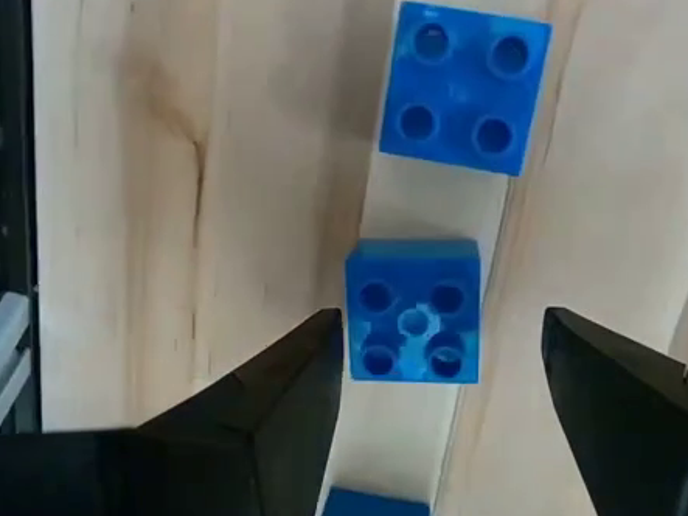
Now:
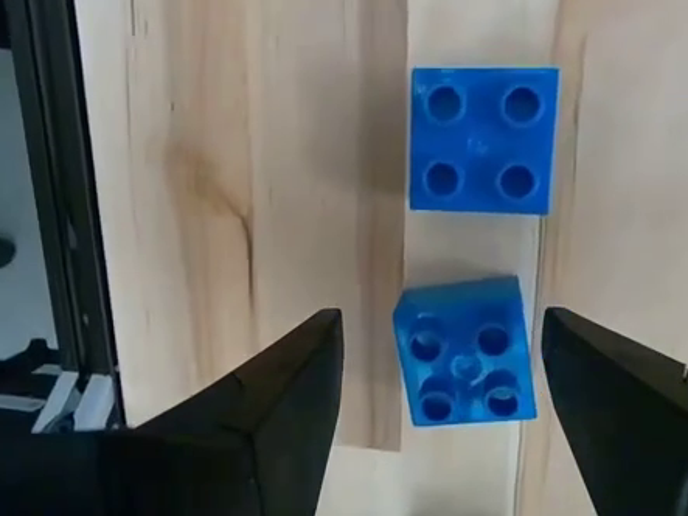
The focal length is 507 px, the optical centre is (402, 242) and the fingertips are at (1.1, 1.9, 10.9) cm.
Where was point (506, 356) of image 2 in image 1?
[457, 317]
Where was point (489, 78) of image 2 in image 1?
[481, 22]
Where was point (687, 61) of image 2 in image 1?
[676, 45]
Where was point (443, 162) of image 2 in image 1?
[420, 105]
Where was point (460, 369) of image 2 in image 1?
[406, 325]
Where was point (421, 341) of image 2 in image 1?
[371, 292]
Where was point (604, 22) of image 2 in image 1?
out of view
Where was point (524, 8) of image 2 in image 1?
out of view
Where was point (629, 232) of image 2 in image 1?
[594, 207]
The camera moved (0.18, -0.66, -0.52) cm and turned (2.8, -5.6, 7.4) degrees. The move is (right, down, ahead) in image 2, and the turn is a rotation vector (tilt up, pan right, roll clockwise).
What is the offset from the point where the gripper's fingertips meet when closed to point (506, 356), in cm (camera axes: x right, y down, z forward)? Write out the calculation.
Match in image 1: (457, 317)
Lens distortion: small
Corrected for the turn = (457, 317) rotated by (-2.8, 5.6, -7.4) degrees = (520, 333)
Shift in y = 333 - 356 = -23 px
Pixels from centre = 333 - 242 = 91 px
Depth = (focal length * move down - pixels from centre * move ahead) / shift = (507 * (-0.66) - 91 * (-0.52)) / (-23) = (-334.62 - (-47.32)) / (-23) = -287.3 / (-23) = 12.5 cm
Right of the camera = (x - centre x) * depth / focal length = (506 - 402) * 12.5 / 507 = 2.6 cm
Down from the camera = (y - centre y) * depth / focal length = (356 - 242) * 12.5 / 507 = 2.8 cm
Offset = (right, down, depth) - fingertips = (2.6, 2.8, 12.5) - (1.1, 1.9, 10.9) = (1.5, 0.9, 1.6) cm
Between the fingers? maybe
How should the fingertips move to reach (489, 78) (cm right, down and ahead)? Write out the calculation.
Match in image 1: (481, 22)
Lens distortion: small
Corrected for the turn = (481, 22) rotated by (-2.8, 5.6, -7.4) degrees = (503, 36)
Shift in y = 36 - 78 = -42 px
Pixels from centre = 36 - 242 = -206 px
Depth = (focal length * move down - pixels from centre * move ahead) / shift = (507 * (-0.66) - (-206) * (-0.52)) / (-42) = (-334.62 - 107.12) / (-42) = -441.74 / (-42) = 10.5 cm
Right of the camera = (x - centre x) * depth / focal length = (489 - 402) * 10.5 / 507 = 1.8 cm
Down from the camera = (y - centre y) * depth / focal length = (78 - 242) * 10.5 / 507 = -3.4 cm
Offset = (right, down, depth) - fingertips = (1.8, -3.4, 10.5) - (1.1, 1.9, 10.9) = (0.7, -5.3, -0.4) cm
Between the fingers? no
